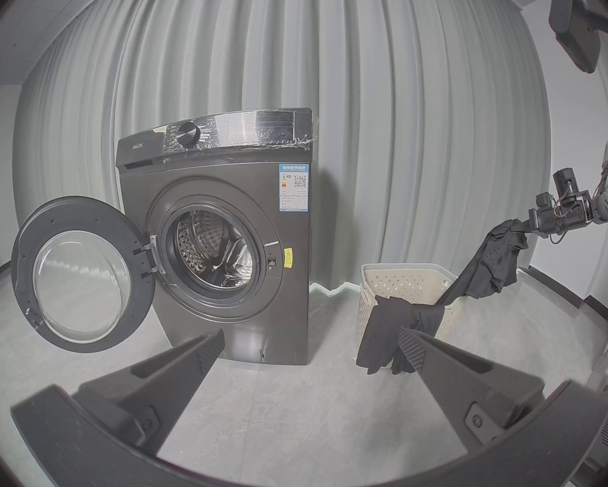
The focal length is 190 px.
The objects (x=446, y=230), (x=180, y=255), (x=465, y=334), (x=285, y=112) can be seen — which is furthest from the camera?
(x=446, y=230)

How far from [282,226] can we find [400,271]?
566mm

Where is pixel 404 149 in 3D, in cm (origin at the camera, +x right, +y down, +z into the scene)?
(55.1, -51.8, 88.4)

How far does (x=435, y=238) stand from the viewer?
41.57 inches

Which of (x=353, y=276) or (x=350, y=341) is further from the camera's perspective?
(x=353, y=276)

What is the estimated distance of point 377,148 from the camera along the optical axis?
34.79 inches

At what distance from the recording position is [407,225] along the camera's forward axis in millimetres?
1003

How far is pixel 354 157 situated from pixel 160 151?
86.9cm

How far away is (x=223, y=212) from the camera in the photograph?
456mm

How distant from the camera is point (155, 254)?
0.515m

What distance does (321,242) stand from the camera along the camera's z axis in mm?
1076

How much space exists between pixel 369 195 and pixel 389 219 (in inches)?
7.96

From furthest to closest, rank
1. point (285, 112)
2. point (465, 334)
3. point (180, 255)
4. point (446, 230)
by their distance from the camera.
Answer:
point (446, 230), point (465, 334), point (180, 255), point (285, 112)

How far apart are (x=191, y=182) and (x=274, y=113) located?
0.890 ft

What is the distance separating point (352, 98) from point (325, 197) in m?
0.551

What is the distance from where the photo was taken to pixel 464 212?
957mm

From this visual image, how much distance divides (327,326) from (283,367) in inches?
12.18

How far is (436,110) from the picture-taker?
780 millimetres

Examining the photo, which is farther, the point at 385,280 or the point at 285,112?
the point at 385,280

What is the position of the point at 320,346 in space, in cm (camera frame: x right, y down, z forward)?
(7.1, 45.6, 77.3)

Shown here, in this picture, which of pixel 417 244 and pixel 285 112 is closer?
pixel 285 112

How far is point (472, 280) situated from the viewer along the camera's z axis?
47.0cm

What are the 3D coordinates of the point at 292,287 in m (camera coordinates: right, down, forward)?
(-0.031, 0.124, 0.523)
